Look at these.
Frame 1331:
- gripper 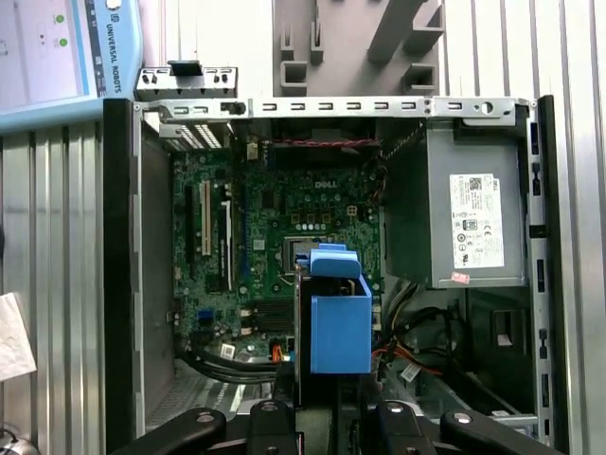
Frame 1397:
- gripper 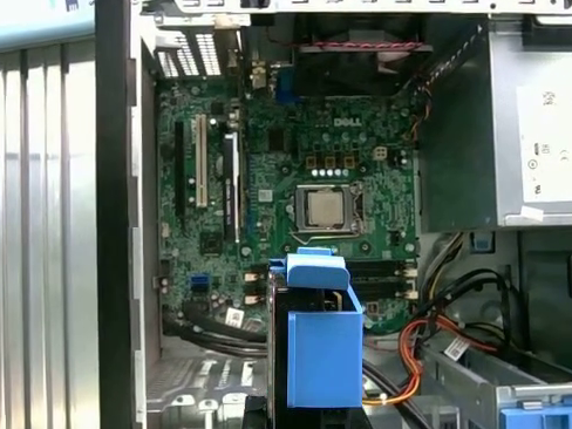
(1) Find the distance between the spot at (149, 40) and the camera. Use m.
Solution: Around 0.345 metres
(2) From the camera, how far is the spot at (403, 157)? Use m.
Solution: Around 0.445 metres
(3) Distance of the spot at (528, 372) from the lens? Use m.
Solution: Around 0.358 metres
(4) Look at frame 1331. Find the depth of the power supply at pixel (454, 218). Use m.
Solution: Around 0.309 metres
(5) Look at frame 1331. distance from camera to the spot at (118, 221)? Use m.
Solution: Around 0.283 metres
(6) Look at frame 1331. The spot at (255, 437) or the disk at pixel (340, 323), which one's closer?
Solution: The spot at (255, 437)
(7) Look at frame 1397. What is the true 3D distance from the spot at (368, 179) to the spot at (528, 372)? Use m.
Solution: Around 0.212 metres
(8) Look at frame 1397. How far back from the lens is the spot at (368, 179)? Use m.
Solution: Around 0.449 metres
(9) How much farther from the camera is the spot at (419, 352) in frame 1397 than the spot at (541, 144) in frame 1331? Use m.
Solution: 0.115 metres
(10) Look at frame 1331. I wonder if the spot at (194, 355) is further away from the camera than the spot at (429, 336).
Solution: No
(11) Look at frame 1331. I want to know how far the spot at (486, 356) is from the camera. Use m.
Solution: Around 0.408 metres
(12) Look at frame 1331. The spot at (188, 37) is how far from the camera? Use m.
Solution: Around 0.464 metres
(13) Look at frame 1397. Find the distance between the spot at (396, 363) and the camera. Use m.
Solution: Around 0.444 metres
